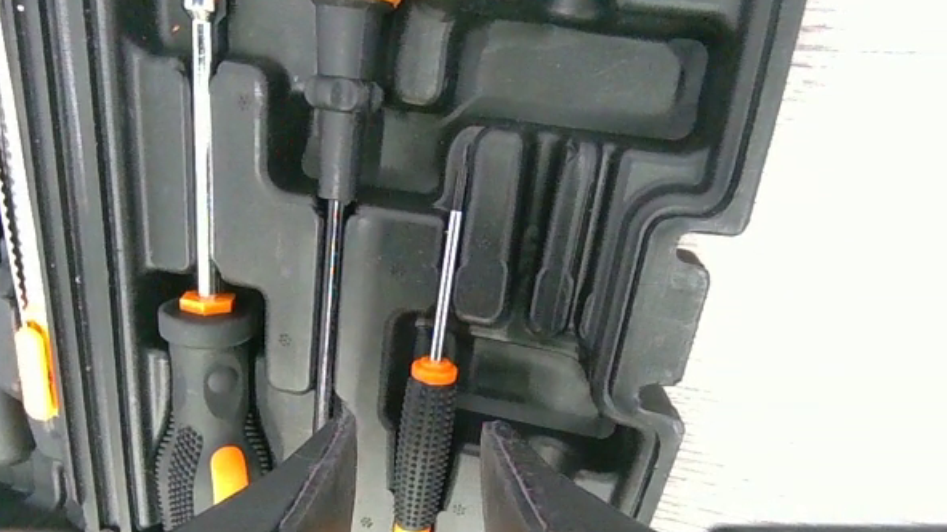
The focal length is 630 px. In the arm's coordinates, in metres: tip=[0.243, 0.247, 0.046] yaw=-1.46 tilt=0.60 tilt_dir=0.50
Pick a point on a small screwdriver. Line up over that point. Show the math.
Small screwdriver: pixel (428, 407)
Spot straight below the gripper: (426, 418)
Gap right in the picture: about 0.000 m
Gap up in the picture: about 0.003 m
Picture right, in the arm's axes = (cos(yaw), sin(yaw)) = (cos(-1.46), sin(-1.46)) = (0.111, -0.994)
Picture up, in the arm's axes = (-sin(yaw), cos(yaw)) = (0.994, 0.111)
Move = gap right * picture right + gap up * picture up = 0.000 * (0.111, -0.994) + 0.003 * (0.994, 0.111) = (0.003, 0.000) m
New position = tip + move = (0.243, 0.247) + (0.003, 0.000) = (0.246, 0.247) m
Length of the move = sqrt(0.003^2 + 0.000^2) = 0.003 m
Lined up before moving (within 0.02 m)? 0.003 < 0.02, so yes
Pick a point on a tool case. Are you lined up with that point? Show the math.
Tool case: pixel (611, 95)
Spot straight below the gripper: (426, 418)
Gap right in the picture: about 0.039 m
Gap up in the picture: about 0.075 m
Picture right, in the arm's axes = (cos(yaw), sin(yaw)) = (cos(-1.46), sin(-1.46)) = (0.111, -0.994)
Picture up, in the arm's axes = (-sin(yaw), cos(yaw)) = (0.994, 0.111)
Move = gap right * picture right + gap up * picture up = 0.039 * (0.111, -0.994) + 0.075 * (0.994, 0.111) = (0.079, -0.030) m
New position = tip + move = (0.243, 0.247) + (0.079, -0.030) = (0.322, 0.217) m
Length of the move = sqrt(0.079^2 + (-0.030)^2) = 0.085 m
Lined up (within 0.02 m)? 0.085 >= 0.02, so no
